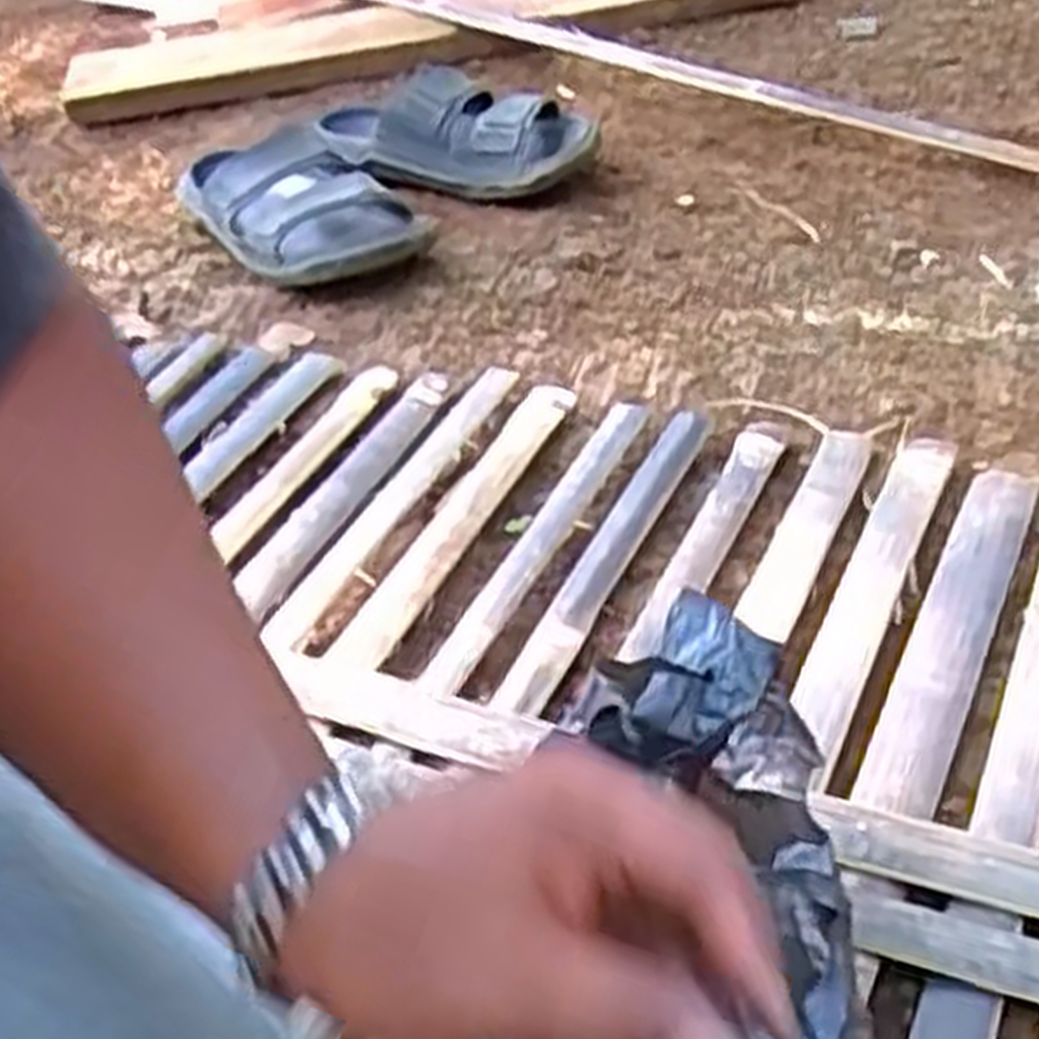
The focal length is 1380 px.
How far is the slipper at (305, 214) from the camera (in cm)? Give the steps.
Opposite edges: (177, 188), (433, 237)
Real size across the line of sight ≈ 20.6 cm
Apparent size = √((433 − 177)² + (237 − 188)²) = 261 px
Depth = focal length × real size / apparent size = 1380 × 20.6 / 261 = 108.9 cm
